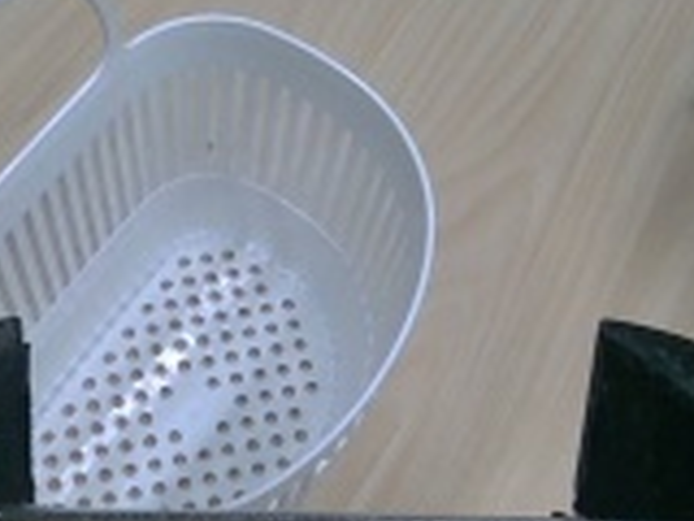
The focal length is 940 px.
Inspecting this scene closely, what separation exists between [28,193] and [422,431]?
15.9 cm

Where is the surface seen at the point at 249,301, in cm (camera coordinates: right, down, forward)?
(-3.7, 1.5, 34.6)

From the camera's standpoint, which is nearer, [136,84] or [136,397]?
[136,84]

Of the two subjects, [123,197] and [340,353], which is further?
[340,353]

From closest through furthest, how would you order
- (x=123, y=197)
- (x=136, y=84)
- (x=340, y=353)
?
1. (x=136, y=84)
2. (x=123, y=197)
3. (x=340, y=353)

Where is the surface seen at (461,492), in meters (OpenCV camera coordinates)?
(0.038, 0.079, 0.323)

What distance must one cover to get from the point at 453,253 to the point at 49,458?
170 mm

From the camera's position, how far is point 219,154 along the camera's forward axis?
329 mm

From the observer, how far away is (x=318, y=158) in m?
0.309

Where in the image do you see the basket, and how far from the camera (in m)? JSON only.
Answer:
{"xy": [219, 293], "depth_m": 0.347}

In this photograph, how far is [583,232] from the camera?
389 millimetres

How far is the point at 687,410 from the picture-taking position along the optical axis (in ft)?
0.287

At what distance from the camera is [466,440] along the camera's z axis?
1.095ft

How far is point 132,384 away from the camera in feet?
1.057

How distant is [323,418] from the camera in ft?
1.071

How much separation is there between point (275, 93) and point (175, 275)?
85 millimetres

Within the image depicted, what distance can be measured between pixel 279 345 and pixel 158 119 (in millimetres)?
92

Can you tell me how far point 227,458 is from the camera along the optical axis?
314mm
